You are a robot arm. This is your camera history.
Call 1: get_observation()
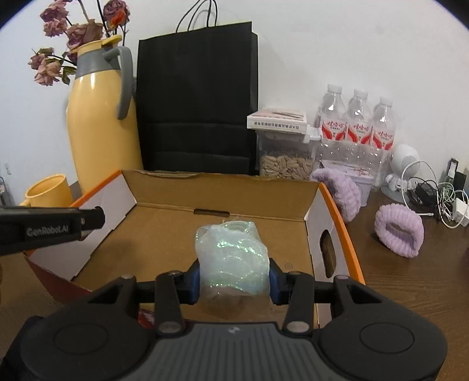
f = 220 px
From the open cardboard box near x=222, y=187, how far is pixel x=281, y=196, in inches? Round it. 3
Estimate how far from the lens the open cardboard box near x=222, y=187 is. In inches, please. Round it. 13
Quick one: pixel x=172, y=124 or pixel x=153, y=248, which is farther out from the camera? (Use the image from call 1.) pixel x=172, y=124
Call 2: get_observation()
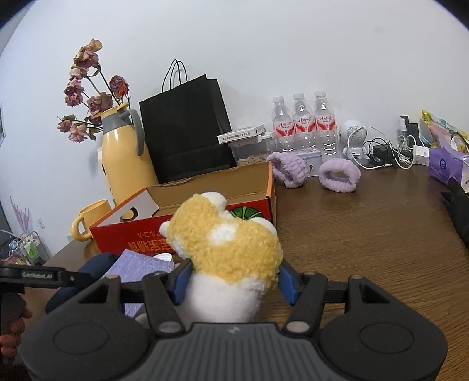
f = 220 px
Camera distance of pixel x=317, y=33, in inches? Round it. 18
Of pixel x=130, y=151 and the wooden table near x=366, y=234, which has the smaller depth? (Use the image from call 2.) wooden table near x=366, y=234
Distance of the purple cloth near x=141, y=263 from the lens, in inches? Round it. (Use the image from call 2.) 9
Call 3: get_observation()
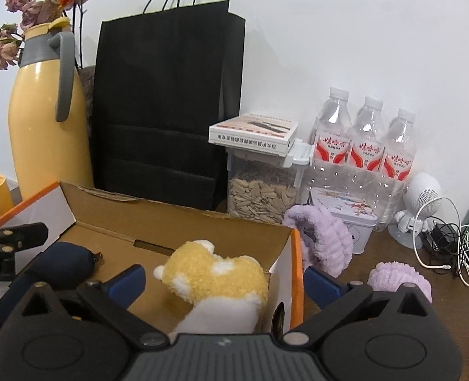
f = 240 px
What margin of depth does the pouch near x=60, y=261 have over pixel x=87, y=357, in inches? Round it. 7
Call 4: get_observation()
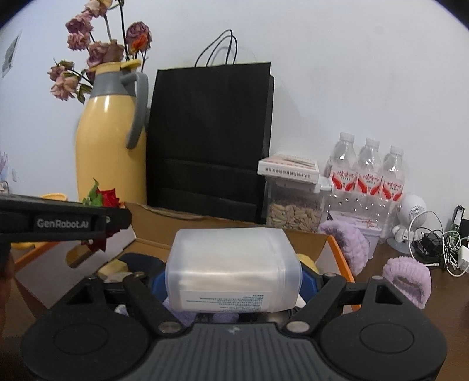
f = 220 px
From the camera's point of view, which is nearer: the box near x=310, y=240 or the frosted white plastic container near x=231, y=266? frosted white plastic container
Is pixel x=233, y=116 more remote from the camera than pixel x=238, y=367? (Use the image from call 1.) yes
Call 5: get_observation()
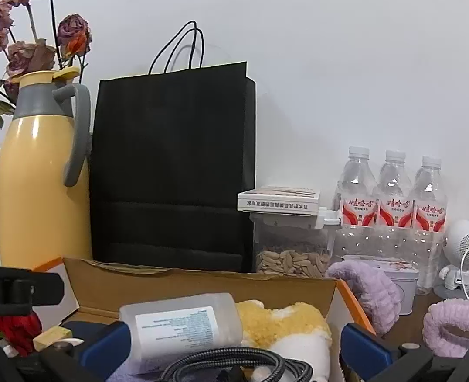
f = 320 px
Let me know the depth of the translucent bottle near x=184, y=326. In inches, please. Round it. 8
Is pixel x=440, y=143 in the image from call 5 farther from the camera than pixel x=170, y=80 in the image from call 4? yes
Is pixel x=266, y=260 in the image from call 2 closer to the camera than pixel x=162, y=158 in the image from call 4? yes
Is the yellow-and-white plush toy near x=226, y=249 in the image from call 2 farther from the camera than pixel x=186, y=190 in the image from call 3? no
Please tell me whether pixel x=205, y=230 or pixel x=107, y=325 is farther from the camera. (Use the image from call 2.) pixel x=205, y=230
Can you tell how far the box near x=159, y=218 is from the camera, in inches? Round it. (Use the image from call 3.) 11
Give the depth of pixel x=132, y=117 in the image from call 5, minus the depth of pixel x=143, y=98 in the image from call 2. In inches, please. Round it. -8
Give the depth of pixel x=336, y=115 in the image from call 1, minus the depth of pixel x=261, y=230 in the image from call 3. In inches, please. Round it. 5
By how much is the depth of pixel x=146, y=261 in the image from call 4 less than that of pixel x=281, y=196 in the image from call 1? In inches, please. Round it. 2
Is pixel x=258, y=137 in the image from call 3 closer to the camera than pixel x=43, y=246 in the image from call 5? yes
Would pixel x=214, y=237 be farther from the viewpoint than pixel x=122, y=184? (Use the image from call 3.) no
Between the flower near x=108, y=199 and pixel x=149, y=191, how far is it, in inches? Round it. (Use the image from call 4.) 12
